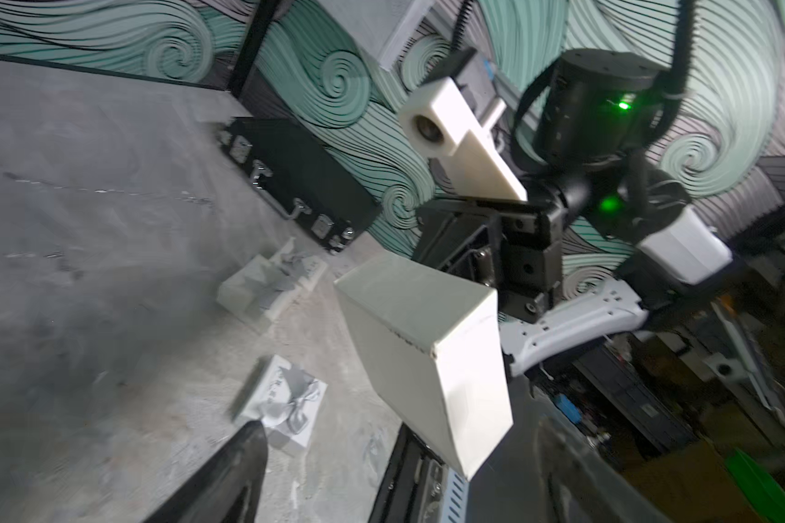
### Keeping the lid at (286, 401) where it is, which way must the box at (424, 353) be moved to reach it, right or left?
left

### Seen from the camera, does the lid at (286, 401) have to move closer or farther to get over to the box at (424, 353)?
closer

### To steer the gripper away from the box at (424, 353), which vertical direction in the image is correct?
down

